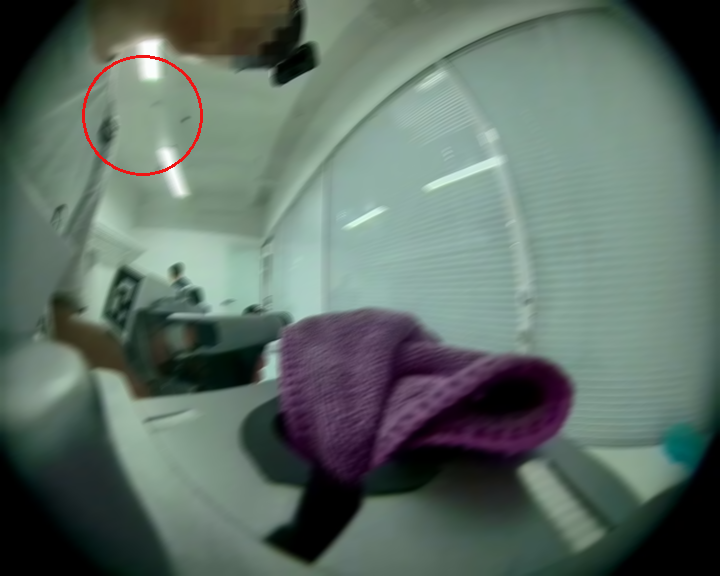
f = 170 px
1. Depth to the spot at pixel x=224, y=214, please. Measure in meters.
3.25
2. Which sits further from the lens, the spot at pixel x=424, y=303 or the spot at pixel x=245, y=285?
spot at pixel x=245, y=285
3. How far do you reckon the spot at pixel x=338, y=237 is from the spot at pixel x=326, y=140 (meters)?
1.13
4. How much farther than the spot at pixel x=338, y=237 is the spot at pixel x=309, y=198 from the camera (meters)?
0.46
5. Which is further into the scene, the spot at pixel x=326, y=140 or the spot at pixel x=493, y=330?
spot at pixel x=326, y=140
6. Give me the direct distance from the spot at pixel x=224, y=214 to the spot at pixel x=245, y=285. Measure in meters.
1.80
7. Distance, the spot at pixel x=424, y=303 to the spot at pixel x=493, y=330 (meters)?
0.27
